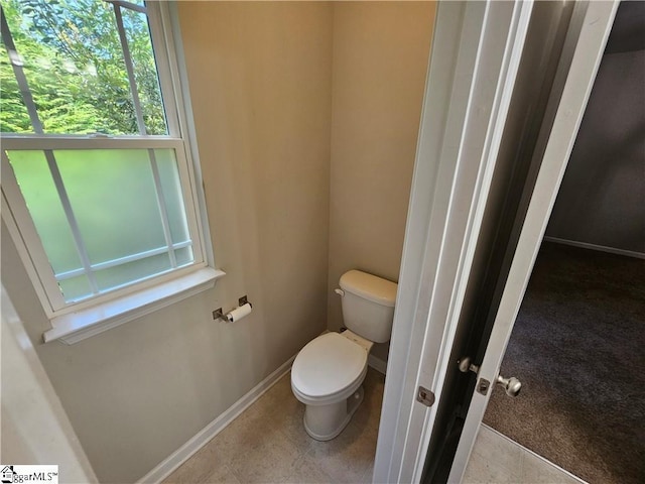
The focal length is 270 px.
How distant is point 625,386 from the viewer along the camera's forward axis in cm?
172

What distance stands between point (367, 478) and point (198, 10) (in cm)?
211

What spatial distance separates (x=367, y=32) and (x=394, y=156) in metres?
0.62

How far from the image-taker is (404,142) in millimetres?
1388

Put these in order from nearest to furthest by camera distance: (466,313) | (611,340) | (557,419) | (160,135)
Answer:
(466,313)
(160,135)
(557,419)
(611,340)

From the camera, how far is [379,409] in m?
1.64

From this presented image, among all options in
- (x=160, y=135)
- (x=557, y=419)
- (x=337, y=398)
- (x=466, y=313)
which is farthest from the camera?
(x=557, y=419)

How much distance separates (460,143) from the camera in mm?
457

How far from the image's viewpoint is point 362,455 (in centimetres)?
141

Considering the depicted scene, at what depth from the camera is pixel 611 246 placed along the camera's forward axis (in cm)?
368

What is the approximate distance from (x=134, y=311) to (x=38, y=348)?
26 centimetres

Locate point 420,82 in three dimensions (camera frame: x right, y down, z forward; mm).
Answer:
(465, -756, 1263)

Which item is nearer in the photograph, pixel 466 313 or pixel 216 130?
pixel 466 313

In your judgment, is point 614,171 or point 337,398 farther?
point 614,171

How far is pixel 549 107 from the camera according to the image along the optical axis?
2.46 ft

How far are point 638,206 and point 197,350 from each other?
511cm

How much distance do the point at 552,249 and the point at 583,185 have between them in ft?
3.09

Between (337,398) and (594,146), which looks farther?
(594,146)

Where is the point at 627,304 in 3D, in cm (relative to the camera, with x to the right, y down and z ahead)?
(293, 59, 256)

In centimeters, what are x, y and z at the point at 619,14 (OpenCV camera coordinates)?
(282, -216, 254)

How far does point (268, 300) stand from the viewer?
158 cm

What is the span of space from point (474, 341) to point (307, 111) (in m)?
1.37

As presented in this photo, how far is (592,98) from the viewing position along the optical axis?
3.49m
